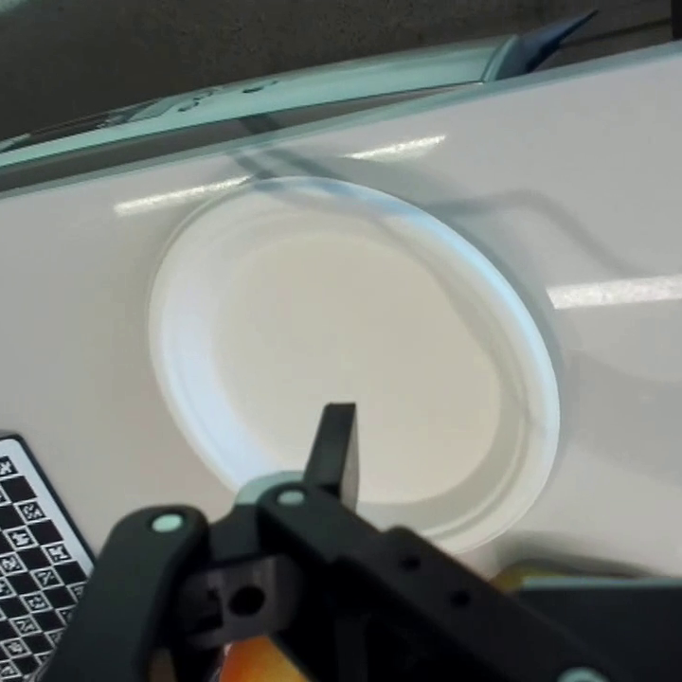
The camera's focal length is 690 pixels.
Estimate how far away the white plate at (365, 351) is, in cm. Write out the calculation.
True size: about 21.3 cm
Edges: (149, 296), (559, 412)
Apparent size = sqrt((559 - 149)^2 + (412 - 296)^2) = 426 px
Distance = focal length * true size / apparent size = 690 * 21.3 / 426 = 34.5 cm
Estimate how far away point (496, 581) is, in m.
0.377
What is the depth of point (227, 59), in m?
1.224
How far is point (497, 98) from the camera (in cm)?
27.8
